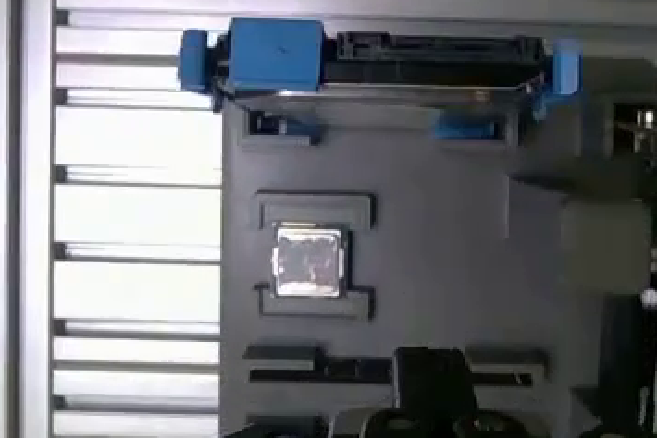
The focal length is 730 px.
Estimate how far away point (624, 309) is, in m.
0.315
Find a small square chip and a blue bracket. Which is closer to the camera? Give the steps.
Small square chip: pixel (308, 265), depth ≈ 35.4 cm
Blue bracket: pixel (276, 56), depth ≈ 21.1 cm
Depths: 21.1 < 35.4
Closer to the camera: blue bracket
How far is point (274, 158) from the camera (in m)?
0.362
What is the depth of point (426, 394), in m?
0.144
